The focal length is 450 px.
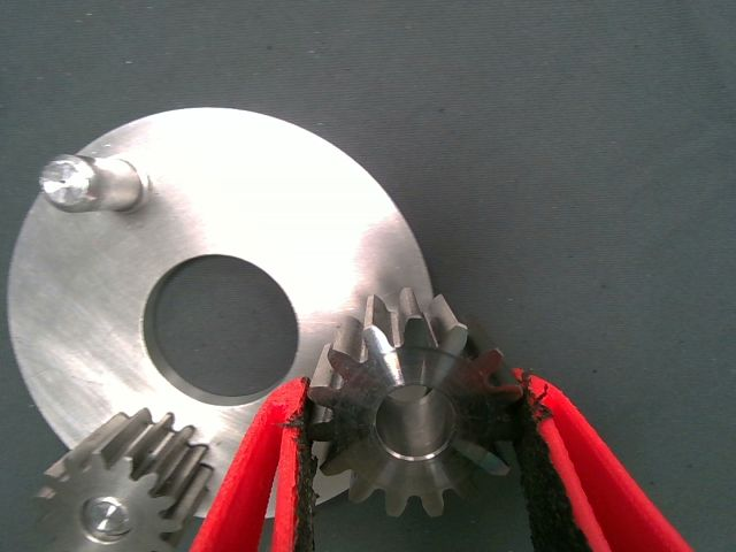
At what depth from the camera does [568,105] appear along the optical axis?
5.15 inches

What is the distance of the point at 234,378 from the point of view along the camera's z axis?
149 mm

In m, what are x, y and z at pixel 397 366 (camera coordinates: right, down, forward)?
(0.005, 0.015, 0.081)

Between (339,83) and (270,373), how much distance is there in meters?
0.094

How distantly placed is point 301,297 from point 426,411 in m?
0.062

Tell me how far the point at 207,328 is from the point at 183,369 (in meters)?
0.017

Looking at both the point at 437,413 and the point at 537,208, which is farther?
the point at 537,208

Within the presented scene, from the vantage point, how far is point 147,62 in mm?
130

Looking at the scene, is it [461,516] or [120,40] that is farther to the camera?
[461,516]

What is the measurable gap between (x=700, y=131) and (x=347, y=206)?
0.357 feet

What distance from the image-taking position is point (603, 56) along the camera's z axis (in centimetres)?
12.8

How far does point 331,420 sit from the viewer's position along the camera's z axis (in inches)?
3.31

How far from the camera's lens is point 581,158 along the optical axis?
134mm

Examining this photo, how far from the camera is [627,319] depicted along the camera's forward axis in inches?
5.68

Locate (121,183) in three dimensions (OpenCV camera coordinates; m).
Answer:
(-0.067, -0.027, 0.118)

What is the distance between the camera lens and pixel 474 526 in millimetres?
161

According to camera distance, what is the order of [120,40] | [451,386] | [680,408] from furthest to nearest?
[680,408], [120,40], [451,386]

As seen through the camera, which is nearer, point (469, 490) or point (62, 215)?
point (469, 490)

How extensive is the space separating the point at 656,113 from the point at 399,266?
8.9cm

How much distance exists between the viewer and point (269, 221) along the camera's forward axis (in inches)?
5.20

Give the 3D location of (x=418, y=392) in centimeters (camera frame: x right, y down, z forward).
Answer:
(1.0, 2.2, 9.2)

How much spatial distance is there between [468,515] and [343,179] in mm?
126

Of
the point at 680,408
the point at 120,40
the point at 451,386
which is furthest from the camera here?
the point at 680,408
